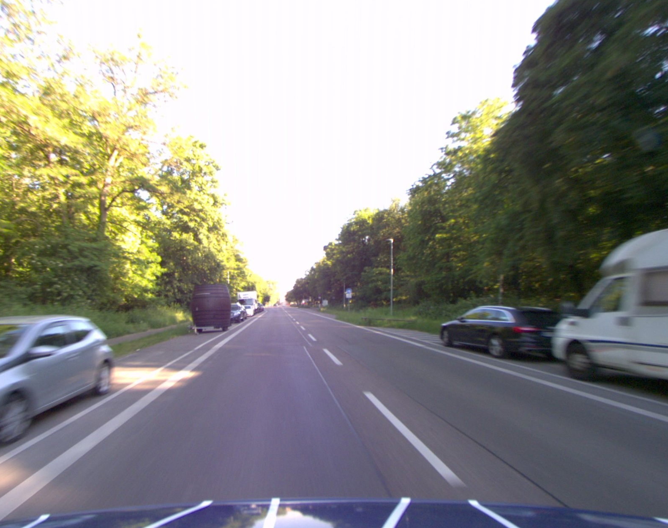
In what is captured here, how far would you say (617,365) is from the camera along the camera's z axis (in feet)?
24.1

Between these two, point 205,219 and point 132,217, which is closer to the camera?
point 132,217

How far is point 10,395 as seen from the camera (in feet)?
12.4

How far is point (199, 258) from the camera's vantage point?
129 ft

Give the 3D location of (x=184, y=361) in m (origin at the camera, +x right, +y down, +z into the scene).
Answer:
(-4.46, 2.85, 10.58)

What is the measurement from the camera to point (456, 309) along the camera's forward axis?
2964 cm

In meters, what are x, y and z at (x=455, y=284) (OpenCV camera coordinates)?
(9.49, 1.77, 33.10)

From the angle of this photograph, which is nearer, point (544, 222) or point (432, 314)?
point (544, 222)

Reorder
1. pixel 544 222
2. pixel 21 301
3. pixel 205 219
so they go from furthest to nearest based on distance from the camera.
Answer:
pixel 205 219 → pixel 21 301 → pixel 544 222

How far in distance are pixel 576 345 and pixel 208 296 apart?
55.9ft

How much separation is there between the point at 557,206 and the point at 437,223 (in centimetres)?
2586

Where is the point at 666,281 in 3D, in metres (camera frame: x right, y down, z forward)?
(4.94, 0.32, 6.70)

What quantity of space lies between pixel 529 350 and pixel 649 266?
3.94 m

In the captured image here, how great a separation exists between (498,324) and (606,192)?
21.1ft

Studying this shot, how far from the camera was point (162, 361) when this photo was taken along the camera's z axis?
10.5 m

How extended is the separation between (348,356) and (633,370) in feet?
20.5

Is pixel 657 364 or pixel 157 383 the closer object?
pixel 657 364

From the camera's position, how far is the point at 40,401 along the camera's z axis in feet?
14.1

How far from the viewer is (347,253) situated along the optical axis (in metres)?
60.8

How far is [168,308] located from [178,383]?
94.5 feet

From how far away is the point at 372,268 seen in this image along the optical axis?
5502 centimetres

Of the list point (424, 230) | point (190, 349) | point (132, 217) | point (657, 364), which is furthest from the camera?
point (424, 230)

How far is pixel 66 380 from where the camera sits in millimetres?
4912
